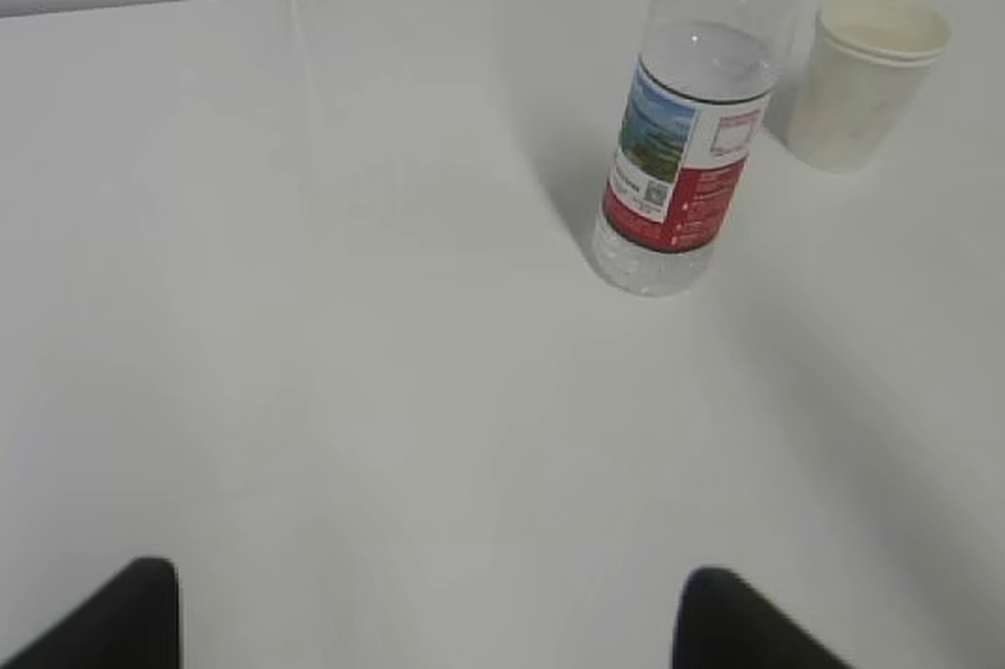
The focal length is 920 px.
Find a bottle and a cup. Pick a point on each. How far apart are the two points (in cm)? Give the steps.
Bottle: at (726, 2), depth ≈ 37.1 cm
Cup: at (880, 36), depth ≈ 51.8 cm
Difference across the image ≈ 13.9 cm
Depth difference = 51.8 - 37.1 = 14.7 cm
Distance = sqrt(difference across the image^2 + depth difference^2) = sqrt(13.9^2 + 14.7^2) = 20.2 cm
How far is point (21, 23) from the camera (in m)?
0.645
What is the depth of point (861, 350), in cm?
46.0
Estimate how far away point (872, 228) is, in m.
0.523
